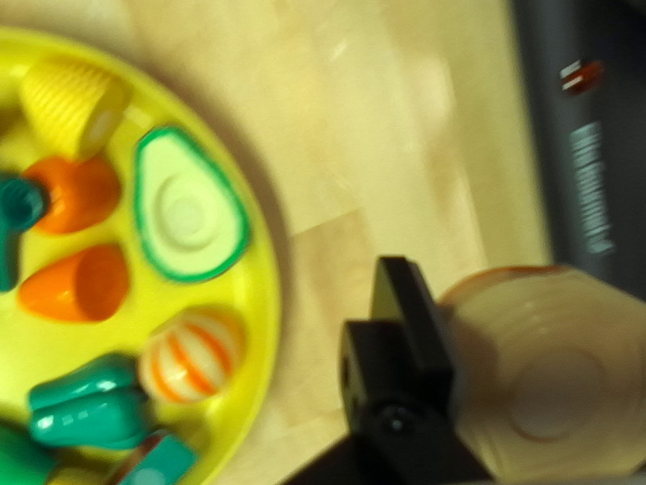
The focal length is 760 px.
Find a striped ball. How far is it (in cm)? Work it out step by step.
Pixel: (191, 357)
Opposite edges: (140, 355), (242, 355)
Size in the image = 242 - 140 = 102 px
Physical size ~ 4.8 cm
Distance from the camera = focal length * physical size / size in the image = 760 * 4.8 / 102 = 35.8 cm
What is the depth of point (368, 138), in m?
0.35
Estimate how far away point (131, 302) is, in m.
0.37
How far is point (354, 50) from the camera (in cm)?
34.1
